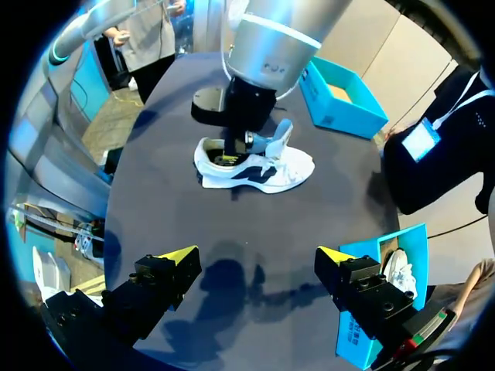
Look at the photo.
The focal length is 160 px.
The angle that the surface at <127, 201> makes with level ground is 0 degrees.
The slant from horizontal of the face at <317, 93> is 90 degrees.
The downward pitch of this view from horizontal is 67 degrees.
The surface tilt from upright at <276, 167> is 36 degrees.
